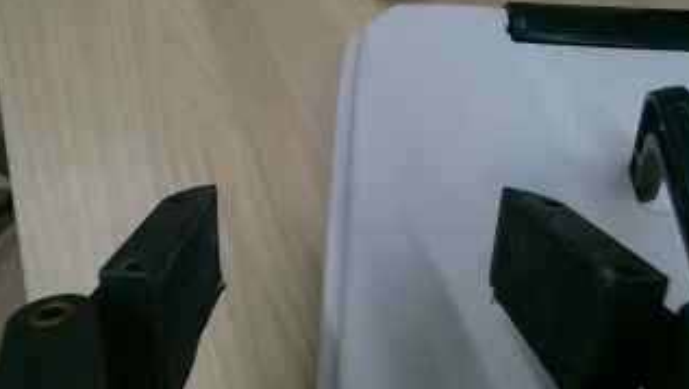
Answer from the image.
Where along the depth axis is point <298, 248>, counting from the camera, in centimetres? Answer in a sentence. Point <298, 248> appears at a camera distance of 15.9 cm.
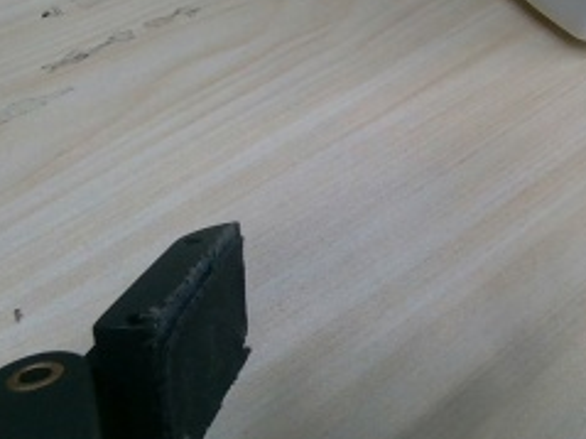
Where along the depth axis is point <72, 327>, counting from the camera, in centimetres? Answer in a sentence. Point <72, 327> appears at a camera distance of 13.5 cm.
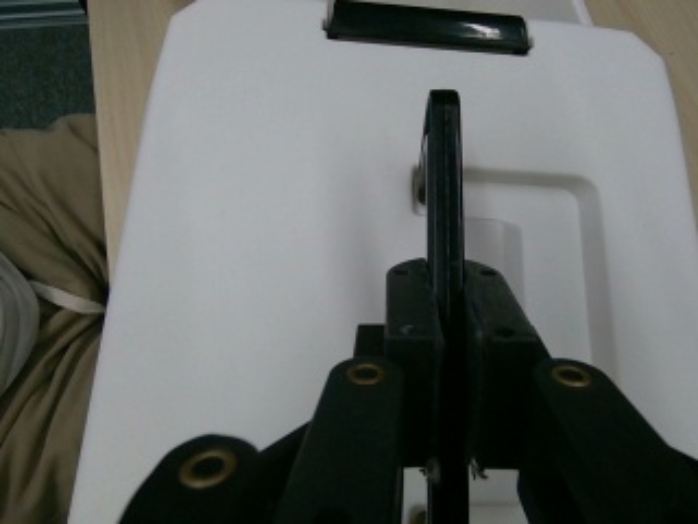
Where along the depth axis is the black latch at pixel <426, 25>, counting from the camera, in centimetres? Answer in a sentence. The black latch at pixel <426, 25> appears at a camera distance of 14.6 cm.
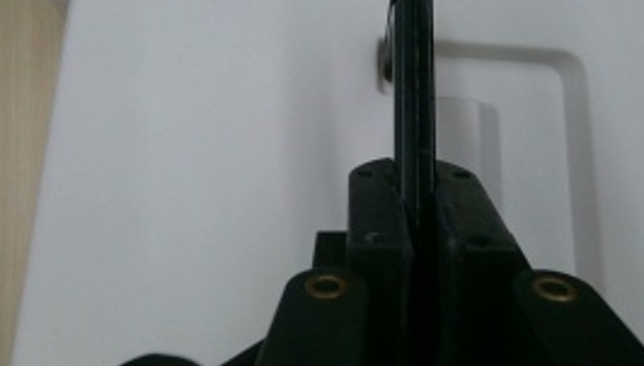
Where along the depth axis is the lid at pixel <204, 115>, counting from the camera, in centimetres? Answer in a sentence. The lid at pixel <204, 115> appears at a camera distance of 16.7 cm.
